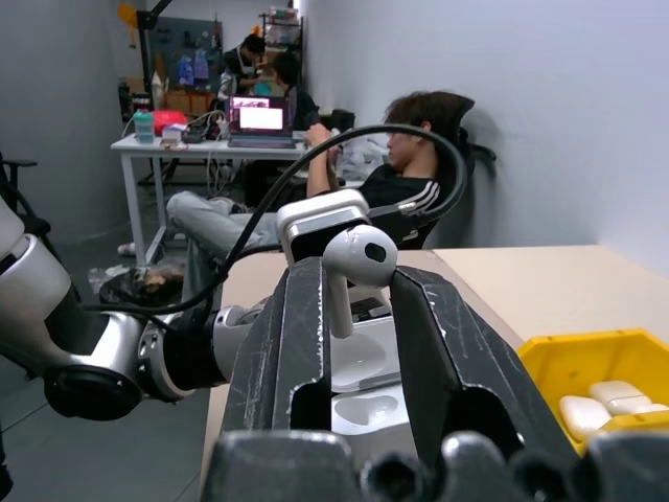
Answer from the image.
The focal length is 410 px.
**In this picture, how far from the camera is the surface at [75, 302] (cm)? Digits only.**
30

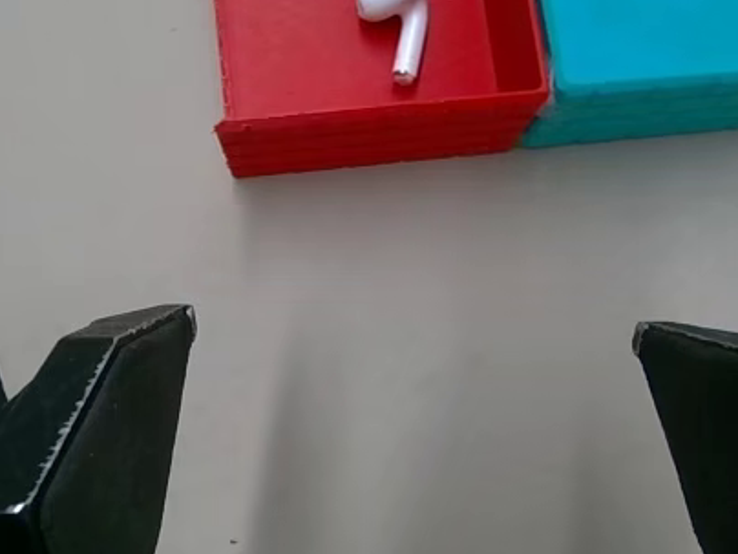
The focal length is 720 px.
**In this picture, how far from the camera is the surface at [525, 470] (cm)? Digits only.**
16

